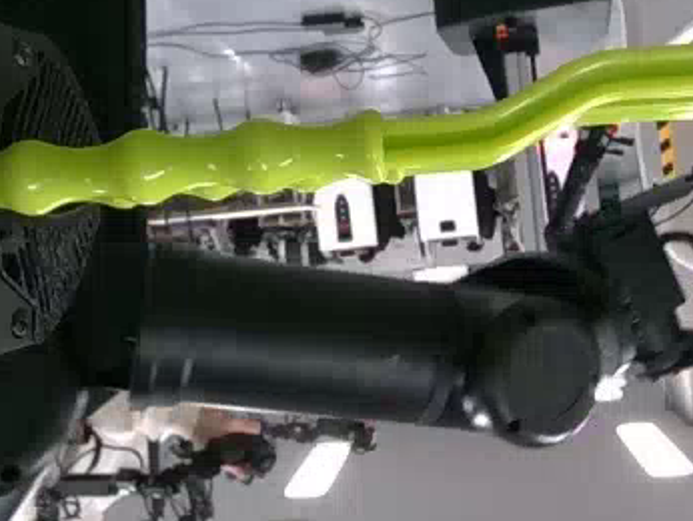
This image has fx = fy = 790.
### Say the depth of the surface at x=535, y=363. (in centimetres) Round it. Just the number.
38

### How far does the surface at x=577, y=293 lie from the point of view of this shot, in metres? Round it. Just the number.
0.43

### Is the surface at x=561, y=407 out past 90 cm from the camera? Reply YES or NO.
NO

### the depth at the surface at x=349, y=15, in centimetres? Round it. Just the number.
329

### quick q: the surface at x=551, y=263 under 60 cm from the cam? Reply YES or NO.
YES

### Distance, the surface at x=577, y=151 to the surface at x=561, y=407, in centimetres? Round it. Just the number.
230

